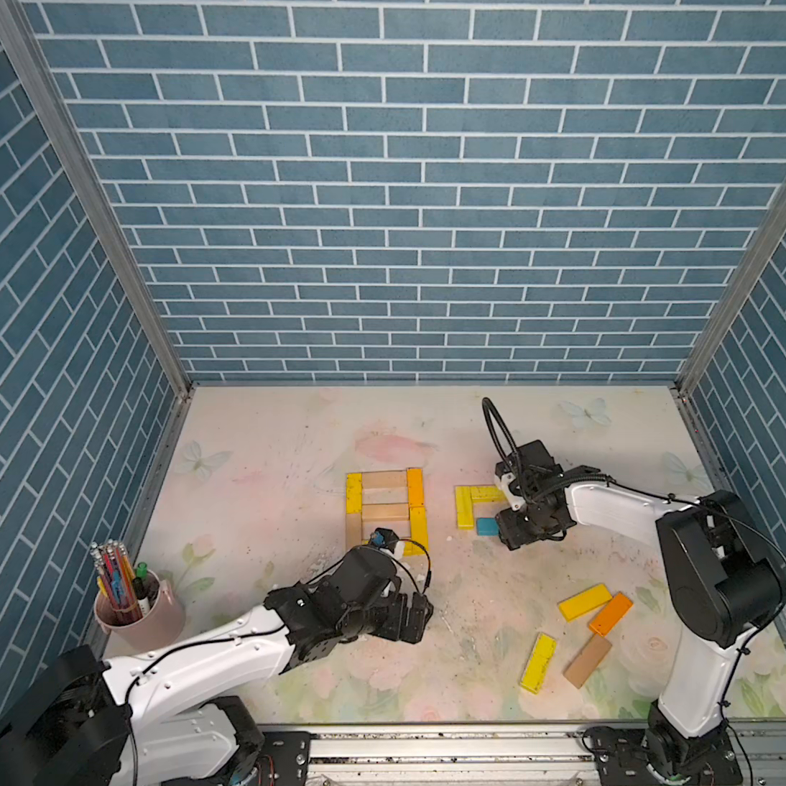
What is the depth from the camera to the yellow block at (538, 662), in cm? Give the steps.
Opposite edges: (528, 690), (548, 634)
True span ≈ 9.0 cm
Apparent span = √((548 - 528)² + (690 - 634)²) = 59 px
Focal length ≈ 530 px
Distance from the camera = focal length · true span / apparent span = 530 · 9.0 / 59 = 80.8 cm
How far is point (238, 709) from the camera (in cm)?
67.5
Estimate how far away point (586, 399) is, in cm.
122.5
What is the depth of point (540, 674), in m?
0.824
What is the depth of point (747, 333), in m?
1.060
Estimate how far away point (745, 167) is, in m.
0.894
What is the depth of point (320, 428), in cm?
115.8
